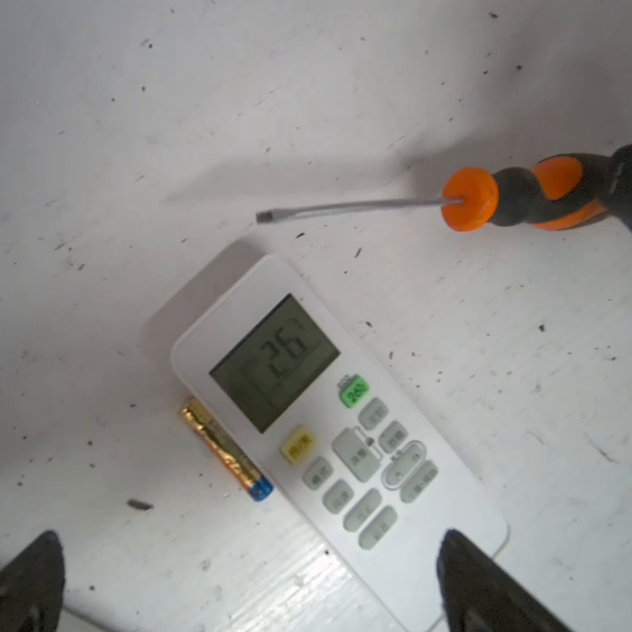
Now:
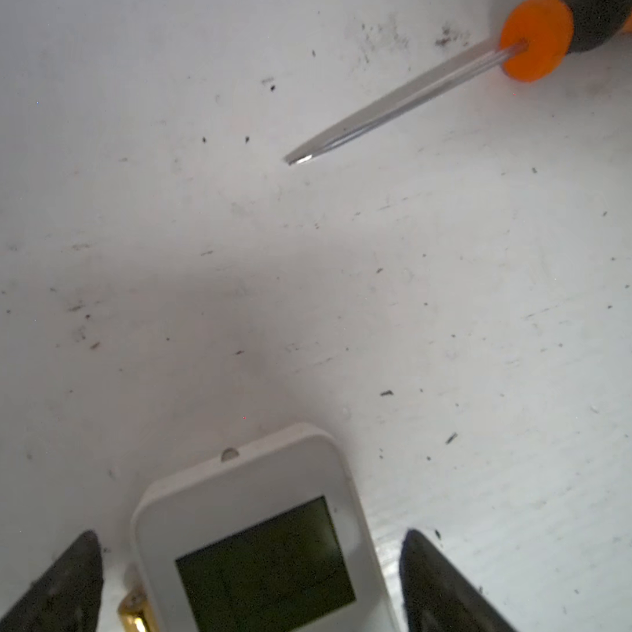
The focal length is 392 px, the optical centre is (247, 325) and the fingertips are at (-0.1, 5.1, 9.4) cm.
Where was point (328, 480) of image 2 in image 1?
[289, 281]
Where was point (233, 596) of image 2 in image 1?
[257, 383]
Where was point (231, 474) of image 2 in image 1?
[221, 302]
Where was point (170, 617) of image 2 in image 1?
[218, 408]
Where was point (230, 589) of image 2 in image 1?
[253, 379]
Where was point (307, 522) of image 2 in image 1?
[287, 317]
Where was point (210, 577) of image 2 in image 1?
[236, 376]
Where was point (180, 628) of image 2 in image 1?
[229, 414]
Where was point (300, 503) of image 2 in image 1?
[276, 305]
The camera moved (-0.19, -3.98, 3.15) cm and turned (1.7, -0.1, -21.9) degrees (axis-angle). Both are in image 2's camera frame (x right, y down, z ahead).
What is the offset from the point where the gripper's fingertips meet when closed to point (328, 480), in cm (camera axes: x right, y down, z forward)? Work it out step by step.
Same point in image 1: (289, 281)
Lens distortion: small
With the camera's turn undone = (289, 281) rotated by (-1.7, 0.1, 21.9) degrees = (301, 311)
Parallax in y = 311 - 480 = -169 px
Pixels from centre = 311 - 325 = -14 px
Depth = (focal length * move down - pixels from centre * move ahead) / parallax = (392 * (-3.98) - (-14) * 3.15) / (-169) = (-1560.16 - (-44.1)) / (-169) = -1516.06 / (-169) = 9.0 cm
Right of the camera: about 1.9 cm
Down from the camera: about 3.3 cm
Offset = (right, down, depth) - fingertips = (1.9, 3.3, 9.0) - (-0.1, 5.1, 9.4) = (2.0, -1.8, -0.4) cm
Between the fingers? maybe
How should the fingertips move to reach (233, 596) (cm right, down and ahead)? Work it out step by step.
Same point in image 1: (257, 383)
Lens distortion: small
With the camera's turn undone = (257, 383) rotated by (-1.7, 0.1, 21.9) degrees = (233, 394)
Parallax in y = 394 - 596 = -202 px
Pixels from centre = 394 - 325 = 69 px
Depth = (focal length * move down - pixels from centre * move ahead) / parallax = (392 * (-3.98) - 69 * 3.15) / (-202) = (-1560.16 - 217.35) / (-202) = -1777.51 / (-202) = 8.8 cm
Right of the camera: about -0.3 cm
Down from the camera: about 5.7 cm
Offset = (right, down, depth) - fingertips = (-0.3, 5.7, 8.8) - (-0.1, 5.1, 9.4) = (-0.2, 0.6, -0.6) cm
Between the fingers? yes
